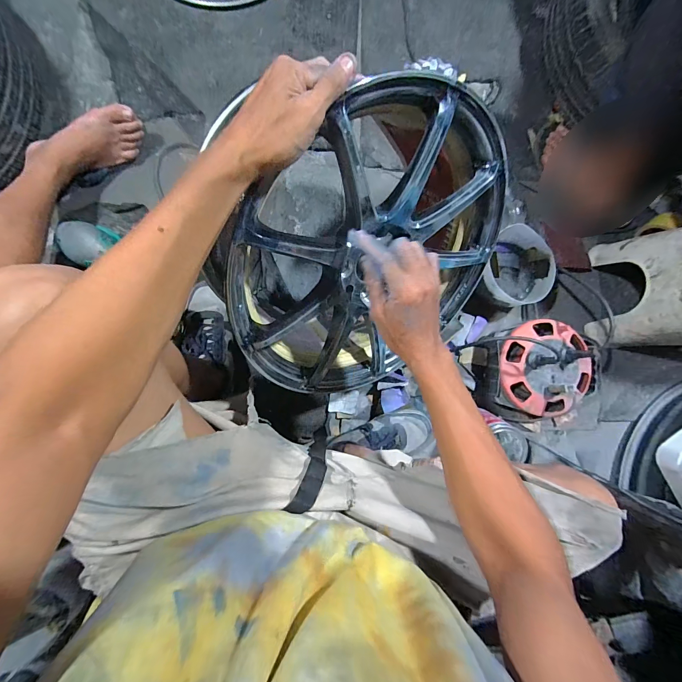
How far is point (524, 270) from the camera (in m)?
0.71
